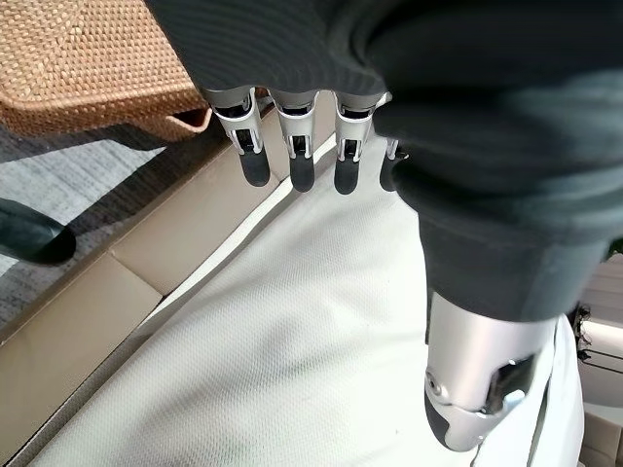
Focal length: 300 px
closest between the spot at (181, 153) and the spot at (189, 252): The spot at (189, 252)
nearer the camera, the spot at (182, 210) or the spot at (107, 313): The spot at (107, 313)
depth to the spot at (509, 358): 67 millimeters
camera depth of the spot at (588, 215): 46 millimeters
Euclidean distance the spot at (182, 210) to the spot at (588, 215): 398 millimeters
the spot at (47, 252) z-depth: 461 millimeters
